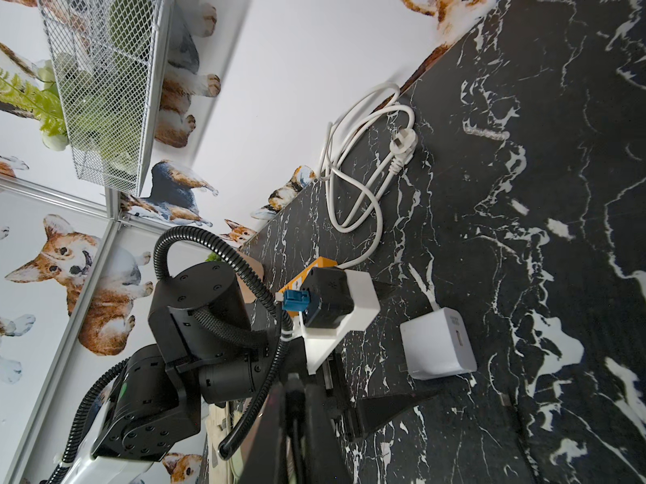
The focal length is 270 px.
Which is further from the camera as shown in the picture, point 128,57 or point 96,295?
point 96,295

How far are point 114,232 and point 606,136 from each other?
106.4 cm

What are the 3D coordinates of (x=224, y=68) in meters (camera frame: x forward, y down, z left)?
(0.449, -0.274, 0.168)

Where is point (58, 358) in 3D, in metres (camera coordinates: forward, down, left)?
(0.659, 0.292, 0.708)

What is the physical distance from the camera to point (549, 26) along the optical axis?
0.928 ft

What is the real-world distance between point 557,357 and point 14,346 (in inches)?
41.49

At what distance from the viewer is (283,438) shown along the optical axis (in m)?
0.07

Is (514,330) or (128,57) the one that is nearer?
(514,330)

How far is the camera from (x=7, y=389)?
1.941ft

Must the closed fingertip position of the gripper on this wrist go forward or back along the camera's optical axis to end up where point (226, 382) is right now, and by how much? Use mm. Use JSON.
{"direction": "forward", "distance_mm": 119}

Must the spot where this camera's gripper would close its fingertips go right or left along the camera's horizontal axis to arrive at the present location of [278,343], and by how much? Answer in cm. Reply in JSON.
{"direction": "left", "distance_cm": 2.6}

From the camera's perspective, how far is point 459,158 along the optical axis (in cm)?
32.1

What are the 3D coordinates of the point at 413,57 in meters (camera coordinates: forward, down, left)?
(0.428, -0.260, -0.135)

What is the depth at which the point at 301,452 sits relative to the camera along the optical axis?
0.218 ft

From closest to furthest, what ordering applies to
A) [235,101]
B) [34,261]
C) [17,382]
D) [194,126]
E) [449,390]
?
[449,390] → [235,101] → [194,126] → [17,382] → [34,261]

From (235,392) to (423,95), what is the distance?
418 millimetres

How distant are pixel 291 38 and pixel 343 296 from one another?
0.41m

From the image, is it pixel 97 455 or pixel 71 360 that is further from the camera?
pixel 71 360

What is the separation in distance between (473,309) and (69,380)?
0.97 metres

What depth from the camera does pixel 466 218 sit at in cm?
29.3

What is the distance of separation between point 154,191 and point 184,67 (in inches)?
16.19

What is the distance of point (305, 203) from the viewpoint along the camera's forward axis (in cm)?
62.4

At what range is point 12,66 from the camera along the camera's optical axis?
17.54 inches

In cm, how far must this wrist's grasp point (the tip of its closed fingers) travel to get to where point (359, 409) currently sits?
14.0

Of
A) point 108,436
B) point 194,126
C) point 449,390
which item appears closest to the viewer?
point 108,436

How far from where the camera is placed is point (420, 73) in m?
0.44

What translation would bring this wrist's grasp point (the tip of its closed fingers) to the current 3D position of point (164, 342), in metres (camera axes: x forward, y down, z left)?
(0.096, 0.018, 0.109)
